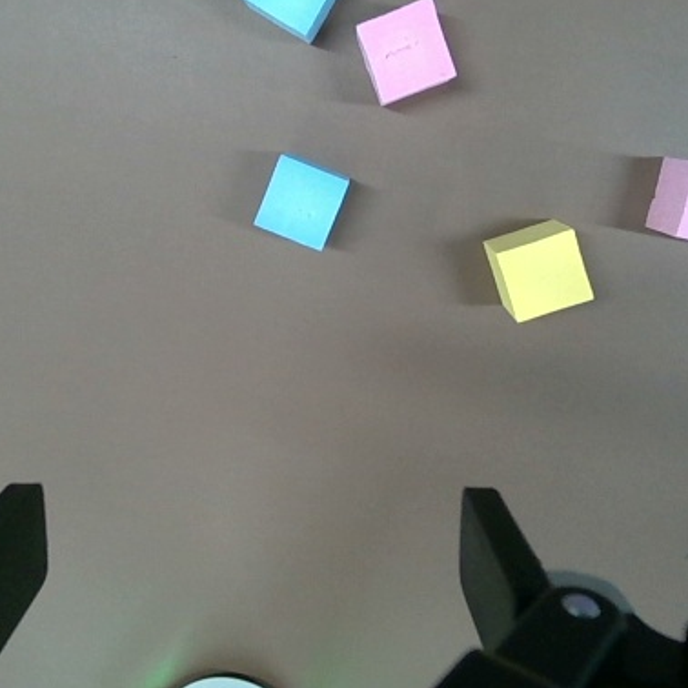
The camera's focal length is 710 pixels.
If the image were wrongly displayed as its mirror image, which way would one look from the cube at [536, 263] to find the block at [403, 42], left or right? Right.
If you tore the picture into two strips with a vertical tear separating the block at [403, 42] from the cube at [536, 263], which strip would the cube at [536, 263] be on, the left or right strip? Right.
